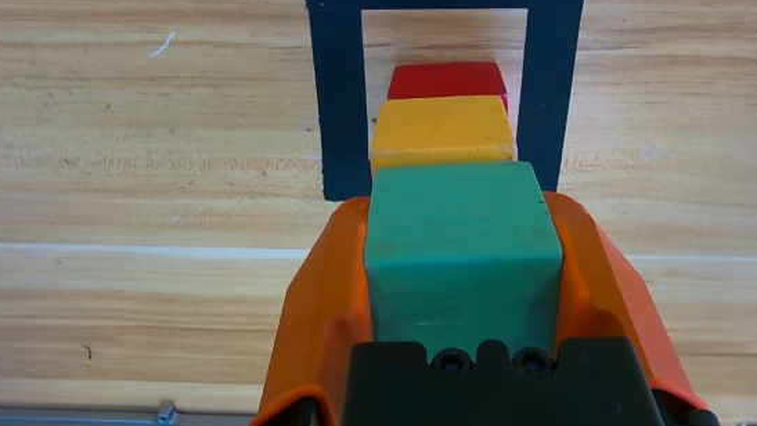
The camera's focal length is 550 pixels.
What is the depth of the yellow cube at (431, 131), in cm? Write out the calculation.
True span ≈ 3.8 cm
Opposite edges: (374, 137), (509, 124)
Span in the image = √((509 - 374)² + (137 - 124)²) = 136 px
Distance = focal length · true span / span in the image = 550 · 3.8 / 136 = 15.4 cm
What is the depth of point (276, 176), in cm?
23.8
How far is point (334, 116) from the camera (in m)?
0.224
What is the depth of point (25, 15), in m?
0.209
